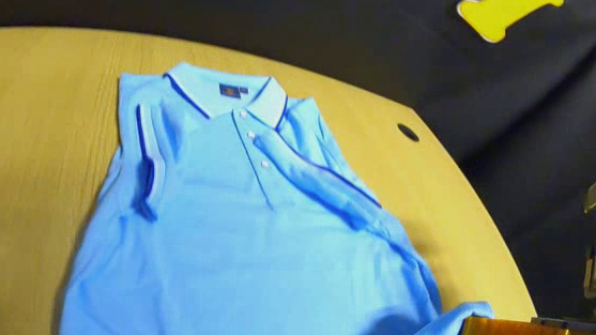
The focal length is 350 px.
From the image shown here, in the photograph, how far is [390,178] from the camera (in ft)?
1.60

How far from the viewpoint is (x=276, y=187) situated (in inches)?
13.08

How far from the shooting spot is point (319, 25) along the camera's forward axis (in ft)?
1.79

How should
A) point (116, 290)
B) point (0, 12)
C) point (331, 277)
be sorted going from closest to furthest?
1. point (116, 290)
2. point (331, 277)
3. point (0, 12)

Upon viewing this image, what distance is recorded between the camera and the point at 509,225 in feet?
2.33

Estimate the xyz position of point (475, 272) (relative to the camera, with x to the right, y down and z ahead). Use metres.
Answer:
(0.268, 0.153, 0.436)

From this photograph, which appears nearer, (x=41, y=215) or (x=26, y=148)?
(x=41, y=215)

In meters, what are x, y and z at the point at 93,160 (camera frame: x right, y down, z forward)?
(-0.168, -0.014, 0.254)

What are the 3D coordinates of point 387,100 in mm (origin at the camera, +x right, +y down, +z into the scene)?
(214, -185, 786)

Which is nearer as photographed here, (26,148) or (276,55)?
(26,148)

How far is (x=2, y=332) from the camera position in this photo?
119 millimetres

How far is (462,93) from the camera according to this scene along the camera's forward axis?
30.95 inches

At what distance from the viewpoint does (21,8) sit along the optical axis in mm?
333

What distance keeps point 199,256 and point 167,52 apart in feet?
1.27

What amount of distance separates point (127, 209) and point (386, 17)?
543 millimetres

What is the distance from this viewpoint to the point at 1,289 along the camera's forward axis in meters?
0.14

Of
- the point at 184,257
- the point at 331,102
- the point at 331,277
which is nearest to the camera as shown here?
the point at 184,257

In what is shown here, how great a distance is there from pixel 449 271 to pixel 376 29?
0.46 m

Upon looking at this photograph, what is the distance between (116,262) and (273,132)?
0.768 ft

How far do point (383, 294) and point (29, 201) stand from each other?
31.2cm

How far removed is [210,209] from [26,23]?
470 mm

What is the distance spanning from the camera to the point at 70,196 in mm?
216
